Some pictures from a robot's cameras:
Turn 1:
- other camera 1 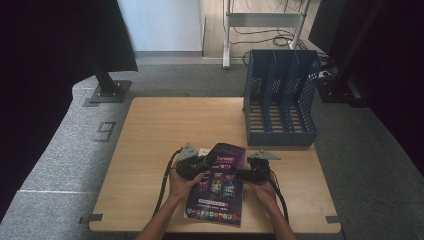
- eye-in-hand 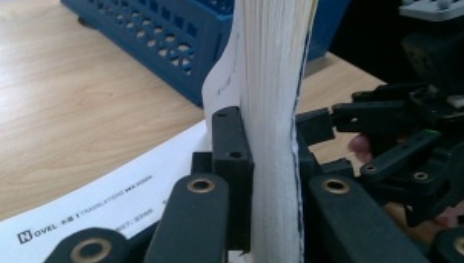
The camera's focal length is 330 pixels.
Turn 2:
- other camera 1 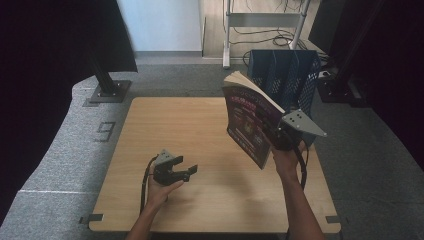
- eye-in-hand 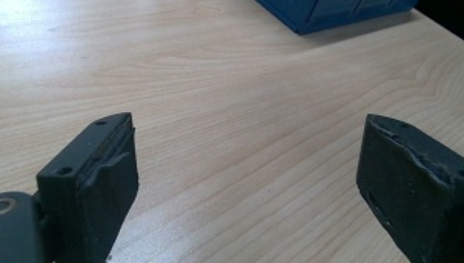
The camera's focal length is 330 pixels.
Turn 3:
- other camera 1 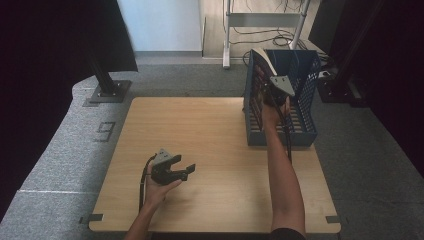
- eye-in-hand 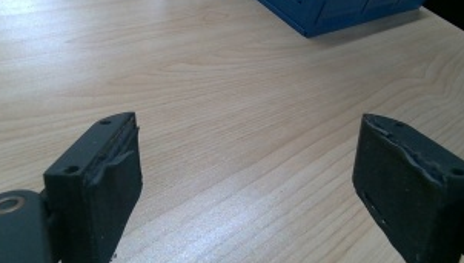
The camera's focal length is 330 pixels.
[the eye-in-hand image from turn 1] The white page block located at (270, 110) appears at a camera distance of 7.8 cm.
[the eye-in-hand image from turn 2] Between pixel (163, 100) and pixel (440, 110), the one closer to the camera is pixel (163, 100).
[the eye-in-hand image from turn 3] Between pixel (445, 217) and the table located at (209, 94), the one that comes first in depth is pixel (445, 217).
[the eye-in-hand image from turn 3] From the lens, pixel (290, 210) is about 19.5 cm away.
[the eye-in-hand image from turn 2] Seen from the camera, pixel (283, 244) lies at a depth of 17.5 cm.
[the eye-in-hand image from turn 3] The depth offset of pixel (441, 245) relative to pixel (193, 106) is -15.9 cm.
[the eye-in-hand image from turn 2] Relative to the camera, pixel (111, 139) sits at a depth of 8.9 cm.
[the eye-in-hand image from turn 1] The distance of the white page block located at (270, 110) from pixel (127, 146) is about 19.8 cm.
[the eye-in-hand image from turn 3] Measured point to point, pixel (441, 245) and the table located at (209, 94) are 19.1 cm apart.
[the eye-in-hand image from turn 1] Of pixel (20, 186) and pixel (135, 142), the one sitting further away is pixel (135, 142).
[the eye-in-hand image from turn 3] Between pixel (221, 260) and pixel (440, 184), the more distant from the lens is pixel (221, 260).
